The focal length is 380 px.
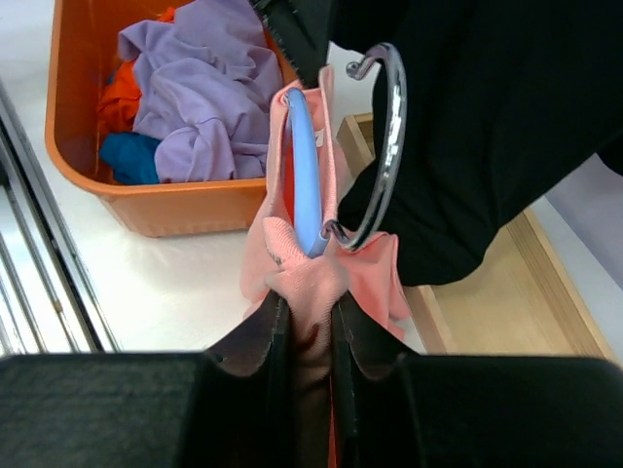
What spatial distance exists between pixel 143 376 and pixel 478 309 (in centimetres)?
59.3

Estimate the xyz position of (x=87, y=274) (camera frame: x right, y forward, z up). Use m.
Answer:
(-0.288, 0.477, -0.046)

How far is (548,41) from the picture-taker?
1.166 feet

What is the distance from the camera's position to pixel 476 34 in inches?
14.00

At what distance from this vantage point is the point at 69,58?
1.382 ft

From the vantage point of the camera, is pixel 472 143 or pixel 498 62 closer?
pixel 498 62

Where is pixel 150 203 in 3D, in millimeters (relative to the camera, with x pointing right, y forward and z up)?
(-167, 385, 35)

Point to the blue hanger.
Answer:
[304,175]

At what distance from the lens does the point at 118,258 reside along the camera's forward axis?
0.49m

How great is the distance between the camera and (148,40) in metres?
0.43

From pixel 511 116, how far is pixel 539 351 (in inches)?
13.72

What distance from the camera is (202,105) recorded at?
37.7cm

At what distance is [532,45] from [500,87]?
4.5 cm

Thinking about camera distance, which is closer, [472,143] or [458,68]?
[458,68]

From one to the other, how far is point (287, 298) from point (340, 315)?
0.02 m

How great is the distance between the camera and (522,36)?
35.3 cm

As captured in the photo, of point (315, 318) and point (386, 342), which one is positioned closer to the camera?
point (386, 342)

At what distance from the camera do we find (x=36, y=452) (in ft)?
0.10
